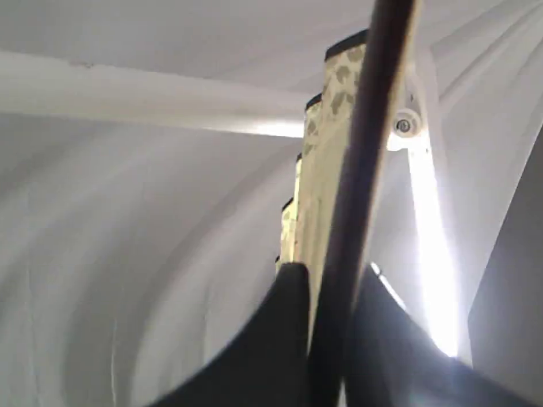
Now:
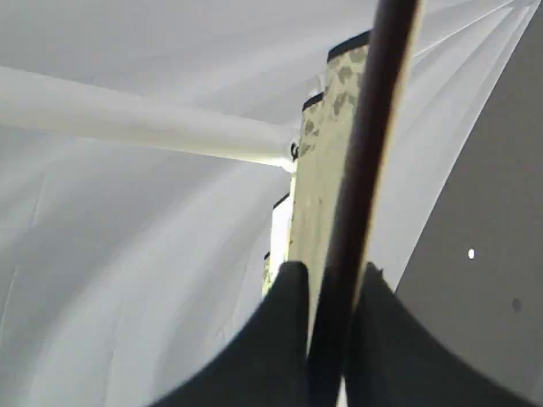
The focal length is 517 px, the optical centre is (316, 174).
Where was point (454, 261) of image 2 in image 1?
[535, 262]
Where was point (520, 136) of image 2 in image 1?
out of view
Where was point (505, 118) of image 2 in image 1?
out of view
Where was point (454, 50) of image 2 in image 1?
[516, 42]
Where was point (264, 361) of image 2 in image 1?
on the gripper
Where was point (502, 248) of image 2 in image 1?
out of view
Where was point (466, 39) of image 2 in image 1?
[528, 30]
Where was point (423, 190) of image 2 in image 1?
[496, 189]
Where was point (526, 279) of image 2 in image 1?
out of view
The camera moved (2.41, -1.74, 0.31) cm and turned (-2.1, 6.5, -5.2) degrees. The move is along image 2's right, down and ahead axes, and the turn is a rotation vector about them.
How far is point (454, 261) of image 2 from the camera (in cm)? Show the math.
Same point in image 1: (535, 262)
Lens distortion: small
With the camera's turn undone = (535, 262) rotated by (2.1, -6.5, 5.2) degrees = (460, 256)
Shift in x = 460 - 454 = 6 px, too small to triangulate
Depth by eye ≈ 361.8 cm
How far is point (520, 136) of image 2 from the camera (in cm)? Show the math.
Same point in image 1: out of view, so can't triangulate
Depth by eye ≈ 321.0 cm
